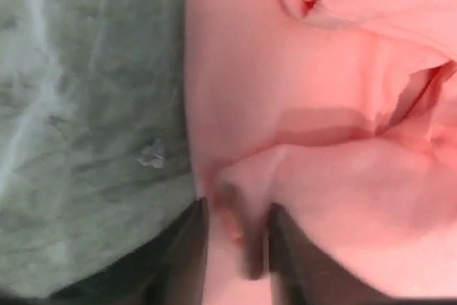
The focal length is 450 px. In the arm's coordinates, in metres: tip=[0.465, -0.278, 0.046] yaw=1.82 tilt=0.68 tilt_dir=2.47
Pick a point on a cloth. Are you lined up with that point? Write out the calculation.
Cloth: pixel (384, 32)
Spot straight below the gripper: (220, 194)
Gap right in the picture ≈ 0.072 m
Gap up in the picture ≈ 0.049 m
Picture right, in the arm's axes = (cos(yaw), sin(yaw)) = (cos(1.82), sin(1.82)) = (-0.247, 0.969)
Picture up, in the arm's axes = (-sin(yaw), cos(yaw)) = (-0.969, -0.247)
Move = gap right · picture right + gap up · picture up = 0.072 · (-0.247, 0.969) + 0.049 · (-0.969, -0.247) = (-0.065, 0.058) m
New position = tip + move = (0.465, -0.278) + (-0.065, 0.058) = (0.400, -0.220) m
Distance to move = √((-0.065)² + 0.058²) = 0.087 m
Lined up (within 0.02 m)? 0.087 ≥ 0.02, so no
